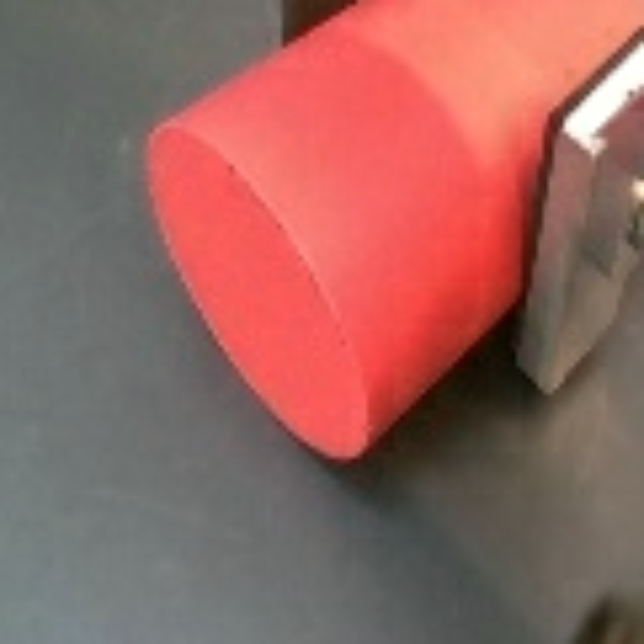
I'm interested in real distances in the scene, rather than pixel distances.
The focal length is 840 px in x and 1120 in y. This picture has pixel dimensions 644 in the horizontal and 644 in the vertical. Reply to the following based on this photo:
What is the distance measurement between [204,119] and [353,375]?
0.04 metres

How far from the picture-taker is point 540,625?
11.6 cm

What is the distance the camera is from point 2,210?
159 millimetres

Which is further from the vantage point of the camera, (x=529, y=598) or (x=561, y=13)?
(x=561, y=13)

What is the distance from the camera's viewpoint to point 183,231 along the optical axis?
14.1 cm

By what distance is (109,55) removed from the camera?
184 mm

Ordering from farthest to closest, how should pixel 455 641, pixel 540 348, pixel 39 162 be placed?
pixel 39 162
pixel 540 348
pixel 455 641

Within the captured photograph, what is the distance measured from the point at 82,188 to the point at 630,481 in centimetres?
10.7

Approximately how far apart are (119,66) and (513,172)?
9.2 cm

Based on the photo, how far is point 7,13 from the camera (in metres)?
0.19

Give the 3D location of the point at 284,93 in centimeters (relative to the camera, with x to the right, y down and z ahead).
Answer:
(-0.5, -2.6, 12.9)

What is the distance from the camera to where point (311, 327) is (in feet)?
0.40

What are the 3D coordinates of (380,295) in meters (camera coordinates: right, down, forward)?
(0.009, -0.003, 0.119)

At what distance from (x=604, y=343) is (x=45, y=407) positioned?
9.4 cm

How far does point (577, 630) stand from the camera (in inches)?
4.53

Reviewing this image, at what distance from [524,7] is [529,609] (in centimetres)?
7.5

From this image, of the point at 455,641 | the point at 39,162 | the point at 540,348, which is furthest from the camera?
the point at 39,162

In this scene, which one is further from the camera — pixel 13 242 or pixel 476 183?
pixel 13 242

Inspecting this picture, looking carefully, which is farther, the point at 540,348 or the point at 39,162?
the point at 39,162

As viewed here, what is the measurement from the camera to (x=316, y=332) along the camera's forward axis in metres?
0.12

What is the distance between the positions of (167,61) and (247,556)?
0.09 meters

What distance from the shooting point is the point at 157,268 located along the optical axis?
0.498ft

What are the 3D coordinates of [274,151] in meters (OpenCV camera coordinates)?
(-0.007, -0.018, 0.122)
